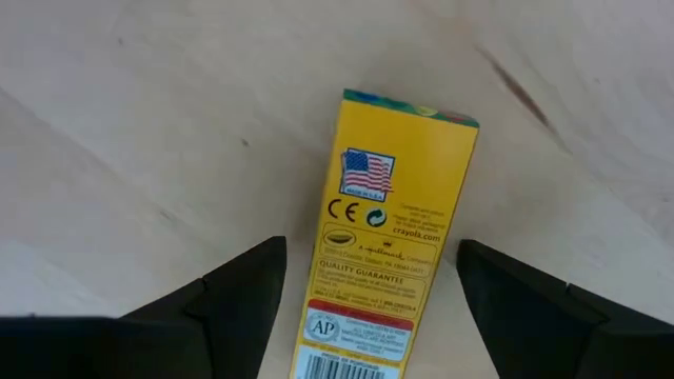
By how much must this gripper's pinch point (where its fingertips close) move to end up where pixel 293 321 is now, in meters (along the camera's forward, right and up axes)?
(0.011, -0.027, -0.026)

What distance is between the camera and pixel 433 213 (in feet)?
0.318

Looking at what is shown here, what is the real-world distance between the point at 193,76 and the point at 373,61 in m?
0.054

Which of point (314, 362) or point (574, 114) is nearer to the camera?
point (574, 114)

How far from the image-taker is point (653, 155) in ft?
0.309

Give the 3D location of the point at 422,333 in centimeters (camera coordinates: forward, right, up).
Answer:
(11.6, 2.8, -4.8)

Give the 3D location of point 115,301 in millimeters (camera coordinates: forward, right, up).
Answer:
(126, -84, -41)

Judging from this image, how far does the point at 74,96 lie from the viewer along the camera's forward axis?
107 mm

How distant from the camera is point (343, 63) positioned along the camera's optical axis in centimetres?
9.7

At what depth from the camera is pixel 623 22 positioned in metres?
0.087

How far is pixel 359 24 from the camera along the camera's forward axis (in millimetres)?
93

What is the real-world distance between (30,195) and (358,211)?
116mm

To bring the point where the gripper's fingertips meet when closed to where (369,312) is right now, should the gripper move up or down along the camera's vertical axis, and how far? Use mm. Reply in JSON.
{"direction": "down", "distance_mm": 18}

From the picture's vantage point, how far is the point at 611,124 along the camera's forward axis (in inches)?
3.67

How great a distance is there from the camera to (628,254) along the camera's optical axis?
0.102 m

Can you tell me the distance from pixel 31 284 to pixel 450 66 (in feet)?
0.549

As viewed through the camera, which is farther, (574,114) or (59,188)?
(59,188)

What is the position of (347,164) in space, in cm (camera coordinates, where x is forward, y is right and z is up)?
(9.5, 0.2, 0.8)

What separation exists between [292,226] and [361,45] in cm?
5.9

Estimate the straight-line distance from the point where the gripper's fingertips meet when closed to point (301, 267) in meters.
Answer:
0.024

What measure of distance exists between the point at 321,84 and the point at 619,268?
0.106 meters

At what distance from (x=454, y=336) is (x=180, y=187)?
10.4cm

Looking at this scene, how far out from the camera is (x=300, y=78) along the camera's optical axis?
99mm

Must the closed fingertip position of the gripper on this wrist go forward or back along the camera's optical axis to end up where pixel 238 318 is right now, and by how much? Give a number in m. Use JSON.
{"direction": "back", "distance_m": 0.039}
